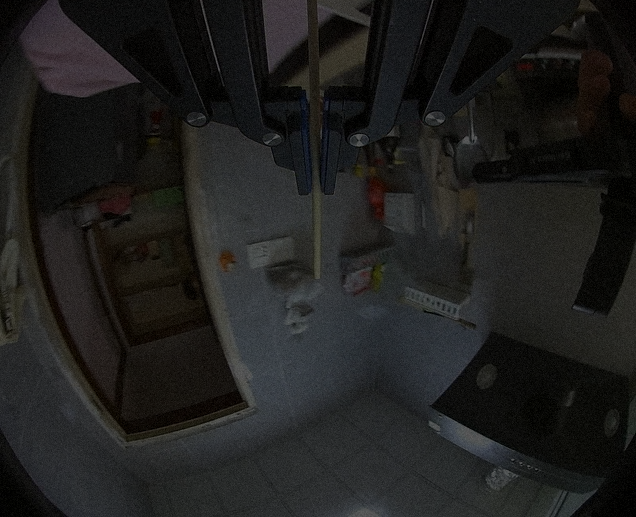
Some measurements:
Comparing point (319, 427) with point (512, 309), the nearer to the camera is point (512, 309).
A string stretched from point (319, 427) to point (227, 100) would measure 1.554 m.
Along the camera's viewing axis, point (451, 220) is 0.804 m out.
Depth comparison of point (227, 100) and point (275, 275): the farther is point (275, 275).
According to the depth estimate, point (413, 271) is 1.026 m from the camera.
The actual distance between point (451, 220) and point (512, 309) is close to 0.408 m.
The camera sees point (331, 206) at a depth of 0.975 m.
